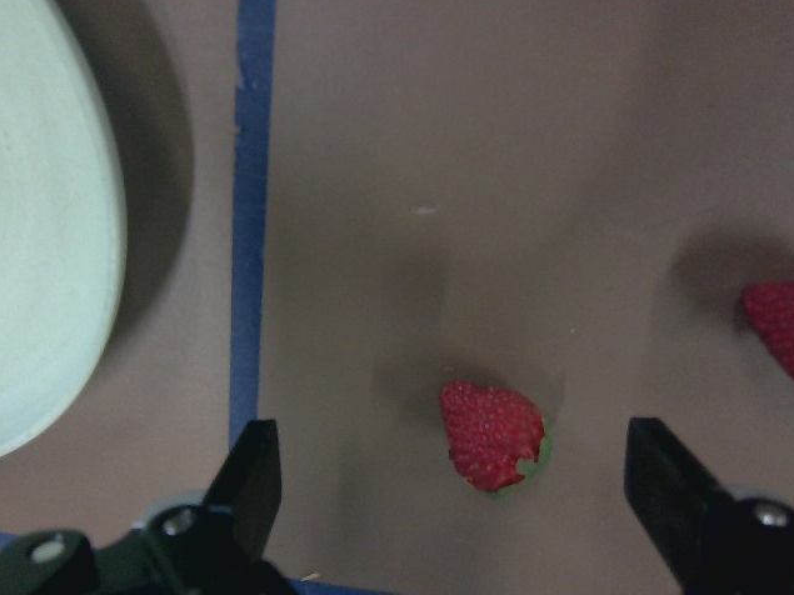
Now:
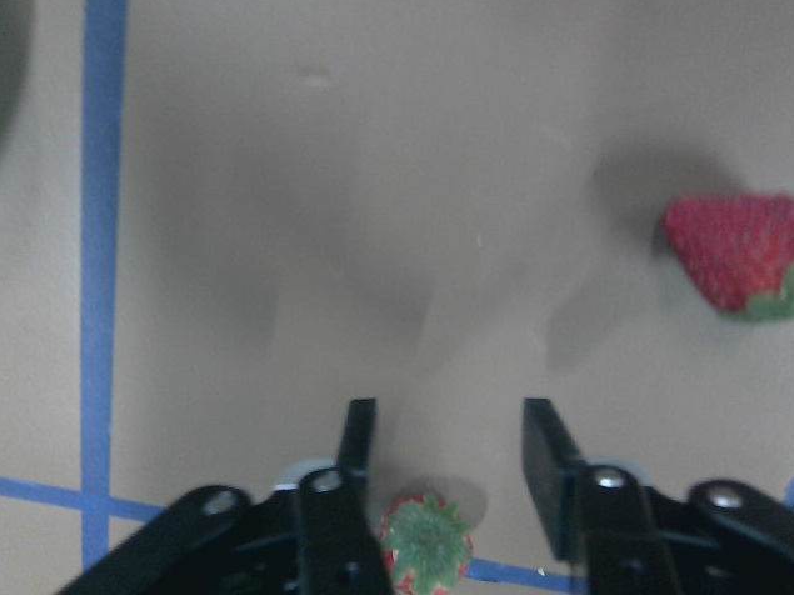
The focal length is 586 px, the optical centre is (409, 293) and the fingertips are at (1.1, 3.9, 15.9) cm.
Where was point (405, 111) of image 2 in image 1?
[501, 227]
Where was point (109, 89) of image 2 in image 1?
[254, 230]
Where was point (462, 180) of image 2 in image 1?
[553, 280]
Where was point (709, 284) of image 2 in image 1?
[791, 362]
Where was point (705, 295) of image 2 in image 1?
[788, 371]
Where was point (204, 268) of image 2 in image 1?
[331, 372]
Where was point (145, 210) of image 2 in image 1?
[284, 328]
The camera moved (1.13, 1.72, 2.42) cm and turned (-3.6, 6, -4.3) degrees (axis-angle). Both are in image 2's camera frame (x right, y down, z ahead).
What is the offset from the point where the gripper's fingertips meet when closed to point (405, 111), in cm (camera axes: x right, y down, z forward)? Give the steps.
Match in image 1: (501, 227)
Lens distortion: small
Without the rotation = (501, 227) rotated by (3.6, -6, 4.3) degrees = (446, 195)
Parallax in y = 195 - 111 = 84 px
Pixels from centre = 195 - 293 = -98 px
Depth = (focal length * move down - pixels from centre * move ahead) / parallax = (586 * 1.72 - (-98) * 2.42) / 84 = (1007.92 - (-237.16)) / 84 = 1245.08 / 84 = 14.8 cm
Right of the camera = (x - centre x) * depth / focal length = (405 - 409) * 14.8 / 586 = -0.1 cm
Down from the camera = (y - centre y) * depth / focal length = (111 - 293) * 14.8 / 586 = -4.6 cm
Offset = (right, down, depth) - fingertips = (-0.1, -4.6, 14.8) - (1.1, 3.9, 15.9) = (-1.2, -8.5, -1.1) cm
Between the fingers? no
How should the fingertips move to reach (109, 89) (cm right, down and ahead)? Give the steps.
Match in image 1: (254, 230)
Lens distortion: small
Without the rotation = (254, 230) rotated by (3.6, -6, 4.3) degrees = (191, 175)
Parallax in y = 175 - 89 = 86 px
Pixels from centre = 175 - 293 = -118 px
Depth = (focal length * move down - pixels from centre * move ahead) / parallax = (586 * 1.72 - (-118) * 2.42) / 86 = (1007.92 - (-285.56)) / 86 = 1293.48 / 86 = 15.0 cm
Right of the camera = (x - centre x) * depth / focal length = (109 - 409) * 15.0 / 586 = -7.7 cm
Down from the camera = (y - centre y) * depth / focal length = (89 - 293) * 15.0 / 586 = -5.2 cm
Offset = (right, down, depth) - fingertips = (-7.7, -5.2, 15.0) - (1.1, 3.9, 15.9) = (-8.8, -9.1, -0.9) cm
Between the fingers? no
